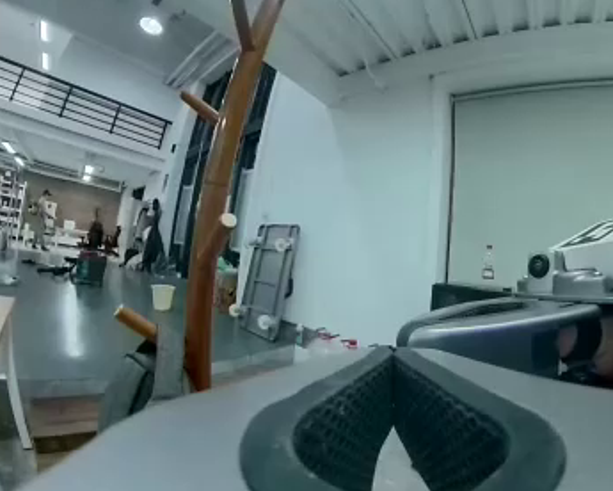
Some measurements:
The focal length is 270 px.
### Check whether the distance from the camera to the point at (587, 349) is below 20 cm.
yep

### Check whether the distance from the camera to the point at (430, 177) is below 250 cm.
yep

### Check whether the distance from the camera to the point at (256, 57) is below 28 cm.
nope

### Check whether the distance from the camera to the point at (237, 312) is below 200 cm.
nope

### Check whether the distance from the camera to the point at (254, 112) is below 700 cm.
yep

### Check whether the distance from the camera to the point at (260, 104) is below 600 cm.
yep

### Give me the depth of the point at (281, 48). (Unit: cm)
190

